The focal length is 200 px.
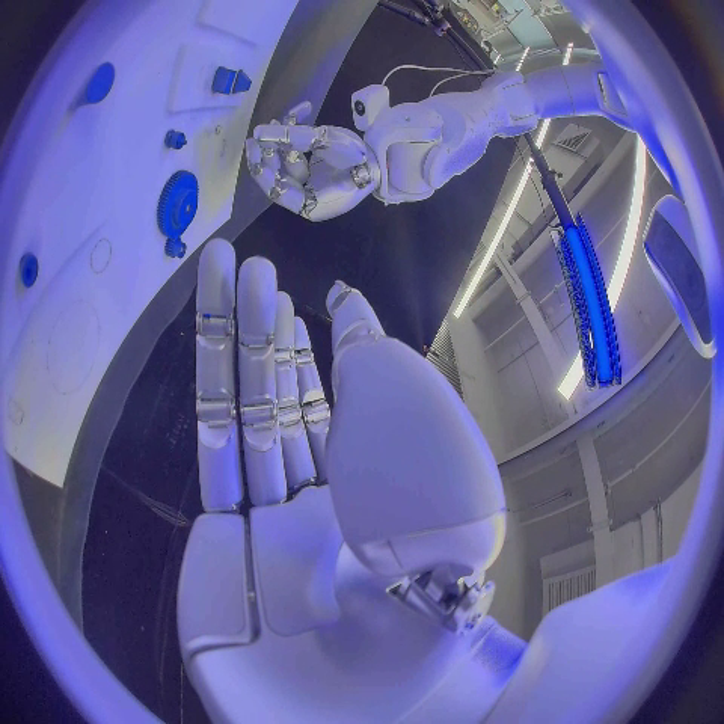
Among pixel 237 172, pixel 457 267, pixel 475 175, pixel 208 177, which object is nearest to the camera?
pixel 208 177

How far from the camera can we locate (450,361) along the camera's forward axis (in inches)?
72.57

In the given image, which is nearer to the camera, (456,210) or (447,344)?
(456,210)

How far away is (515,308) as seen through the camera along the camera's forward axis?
2319 millimetres

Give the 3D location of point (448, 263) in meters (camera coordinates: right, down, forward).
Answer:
(0.516, -0.428, 0.993)

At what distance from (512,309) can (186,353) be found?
11.300 ft

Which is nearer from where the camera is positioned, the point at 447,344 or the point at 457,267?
the point at 457,267

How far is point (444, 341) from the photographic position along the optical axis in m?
1.960

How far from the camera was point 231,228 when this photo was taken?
0.325 m

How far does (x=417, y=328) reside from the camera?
119.2 centimetres

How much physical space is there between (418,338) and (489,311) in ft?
7.764

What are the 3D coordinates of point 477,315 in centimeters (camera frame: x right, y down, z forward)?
(198.7, -58.2, 290.1)

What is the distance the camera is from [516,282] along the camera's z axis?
1932mm

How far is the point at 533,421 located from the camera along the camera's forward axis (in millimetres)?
1771

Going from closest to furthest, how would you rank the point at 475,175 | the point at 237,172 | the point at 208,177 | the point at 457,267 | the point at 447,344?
1. the point at 208,177
2. the point at 237,172
3. the point at 475,175
4. the point at 457,267
5. the point at 447,344

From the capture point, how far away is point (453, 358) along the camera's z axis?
1904 mm

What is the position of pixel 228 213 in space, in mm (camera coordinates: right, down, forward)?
(-223, -210, 285)

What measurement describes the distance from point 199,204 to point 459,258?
1151mm

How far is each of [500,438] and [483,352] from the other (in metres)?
1.092

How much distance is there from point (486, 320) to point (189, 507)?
3.624 m

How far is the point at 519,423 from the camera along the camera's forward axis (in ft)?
6.279

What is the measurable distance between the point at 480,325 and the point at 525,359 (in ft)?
3.016

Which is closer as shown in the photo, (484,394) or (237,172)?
(237,172)
